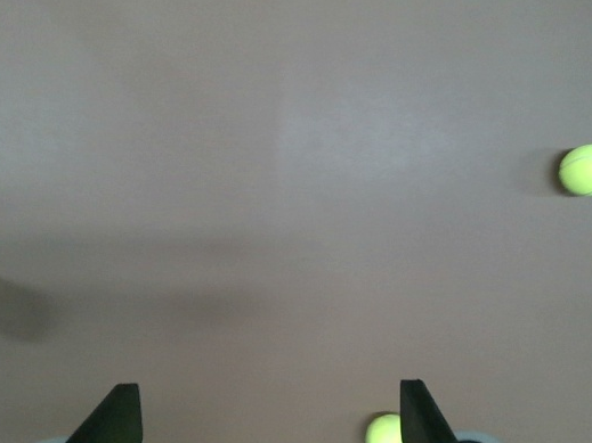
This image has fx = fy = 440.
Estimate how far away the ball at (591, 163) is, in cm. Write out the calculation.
True size ≈ 6.5 cm
Endpoints: (591, 145), (591, 195)
Size in the image = 195 − 145 = 50 px
Distance from the camera = focal length × true size / size in the image = 440 × 6.5 / 50 = 57.2 cm
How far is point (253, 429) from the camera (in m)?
0.649
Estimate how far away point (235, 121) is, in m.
0.594
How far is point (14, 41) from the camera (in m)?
0.579
